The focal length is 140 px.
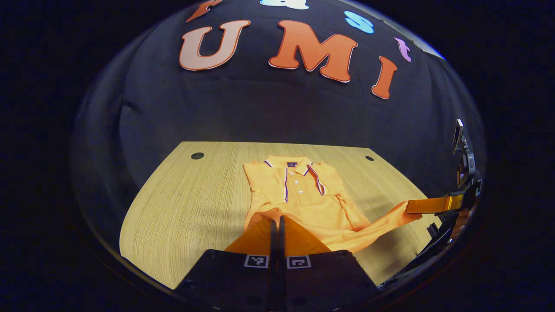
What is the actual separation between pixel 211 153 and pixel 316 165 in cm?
41.8

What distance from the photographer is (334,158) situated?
0.590 m

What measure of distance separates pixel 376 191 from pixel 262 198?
0.407 m

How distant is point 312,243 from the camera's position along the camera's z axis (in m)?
0.085

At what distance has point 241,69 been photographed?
17.19 inches

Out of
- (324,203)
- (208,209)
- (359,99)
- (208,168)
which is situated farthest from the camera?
(359,99)

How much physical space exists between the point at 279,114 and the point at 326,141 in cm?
29.9

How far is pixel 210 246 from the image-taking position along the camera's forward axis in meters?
0.204

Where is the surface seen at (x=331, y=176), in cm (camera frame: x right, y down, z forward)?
(18.5, 6.8, 44.1)

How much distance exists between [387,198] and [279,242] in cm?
49.9

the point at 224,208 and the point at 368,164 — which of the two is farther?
the point at 368,164

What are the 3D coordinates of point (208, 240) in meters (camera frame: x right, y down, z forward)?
(-0.144, 0.195, 0.216)

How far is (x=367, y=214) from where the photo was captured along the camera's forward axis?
1.024 ft

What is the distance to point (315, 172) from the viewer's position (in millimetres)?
442

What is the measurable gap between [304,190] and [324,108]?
0.428 meters

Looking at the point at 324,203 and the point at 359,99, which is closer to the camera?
the point at 324,203

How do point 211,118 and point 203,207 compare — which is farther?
point 211,118

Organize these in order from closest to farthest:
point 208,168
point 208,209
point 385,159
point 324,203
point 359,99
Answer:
point 208,209, point 324,203, point 208,168, point 359,99, point 385,159

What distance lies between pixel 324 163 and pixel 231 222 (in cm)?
39.5

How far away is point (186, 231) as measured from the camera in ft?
0.718

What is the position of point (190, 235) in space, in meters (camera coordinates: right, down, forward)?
(-0.189, 0.189, 0.215)

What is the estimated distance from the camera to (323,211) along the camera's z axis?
31.9 cm

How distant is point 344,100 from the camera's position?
0.540 m
